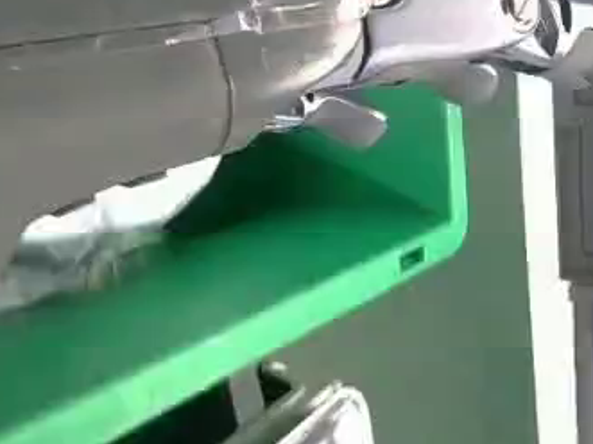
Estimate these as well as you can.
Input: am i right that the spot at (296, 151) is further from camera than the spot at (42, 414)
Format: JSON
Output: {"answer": true}
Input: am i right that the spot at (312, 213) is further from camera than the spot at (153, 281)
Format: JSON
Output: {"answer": true}
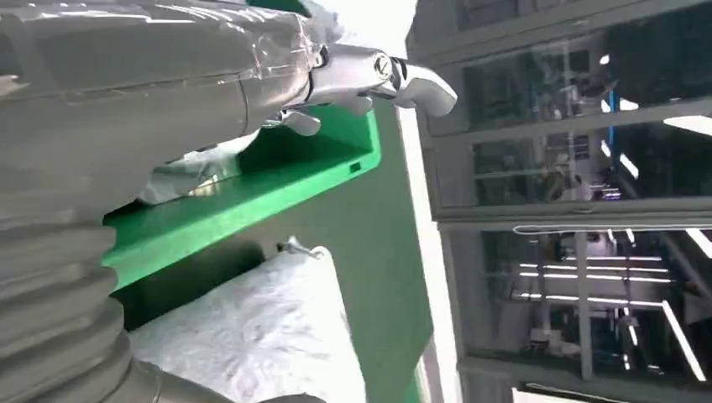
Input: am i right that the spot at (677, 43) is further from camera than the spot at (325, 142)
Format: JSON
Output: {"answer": true}
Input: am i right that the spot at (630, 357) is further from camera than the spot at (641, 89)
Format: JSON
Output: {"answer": true}
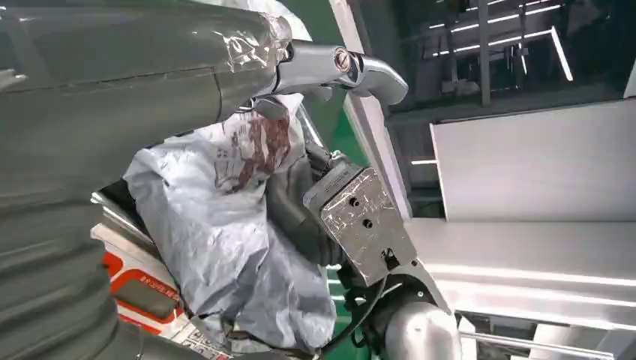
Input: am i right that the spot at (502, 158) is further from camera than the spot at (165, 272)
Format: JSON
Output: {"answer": true}
